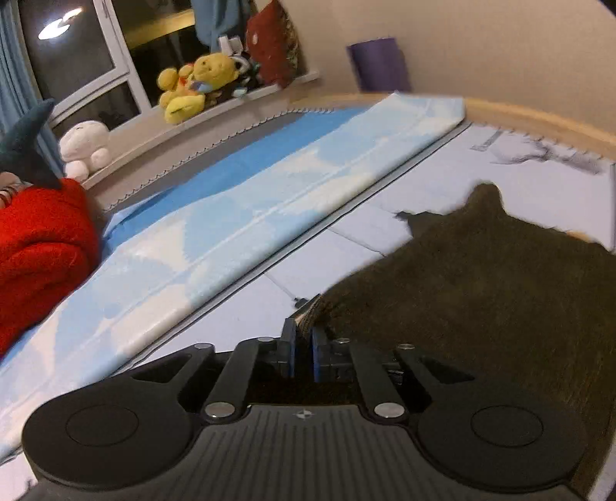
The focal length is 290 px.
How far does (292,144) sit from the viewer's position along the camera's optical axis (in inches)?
27.50

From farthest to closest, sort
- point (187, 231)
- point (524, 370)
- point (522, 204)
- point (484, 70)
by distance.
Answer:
point (484, 70) → point (187, 231) → point (522, 204) → point (524, 370)

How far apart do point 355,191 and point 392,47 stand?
907 millimetres

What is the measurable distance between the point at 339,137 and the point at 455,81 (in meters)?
0.633

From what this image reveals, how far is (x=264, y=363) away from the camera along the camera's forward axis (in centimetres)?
9.0

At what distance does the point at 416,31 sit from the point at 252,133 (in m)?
0.758

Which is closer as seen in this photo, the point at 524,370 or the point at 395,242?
the point at 524,370

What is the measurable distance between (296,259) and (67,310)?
44.1 centimetres

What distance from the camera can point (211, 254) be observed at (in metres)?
0.385

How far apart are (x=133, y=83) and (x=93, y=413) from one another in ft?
6.751

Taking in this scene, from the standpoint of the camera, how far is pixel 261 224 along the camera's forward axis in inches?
15.86

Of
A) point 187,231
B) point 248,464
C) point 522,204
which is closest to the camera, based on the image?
point 248,464

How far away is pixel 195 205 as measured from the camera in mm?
542

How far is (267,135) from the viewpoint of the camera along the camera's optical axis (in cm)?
86.0

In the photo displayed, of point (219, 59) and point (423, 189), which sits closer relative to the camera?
point (423, 189)

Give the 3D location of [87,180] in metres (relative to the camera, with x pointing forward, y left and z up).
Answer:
(0.799, 0.790, 0.288)

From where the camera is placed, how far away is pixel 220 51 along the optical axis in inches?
47.88

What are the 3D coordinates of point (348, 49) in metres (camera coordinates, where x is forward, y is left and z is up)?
(0.883, -0.166, 0.804)

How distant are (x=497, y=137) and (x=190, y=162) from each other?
91.2 cm

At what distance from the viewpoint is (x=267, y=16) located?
0.850m

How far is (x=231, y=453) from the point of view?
0.144ft

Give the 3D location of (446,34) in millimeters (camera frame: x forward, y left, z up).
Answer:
(696, -501, 802)

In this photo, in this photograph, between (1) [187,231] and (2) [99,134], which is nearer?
(1) [187,231]
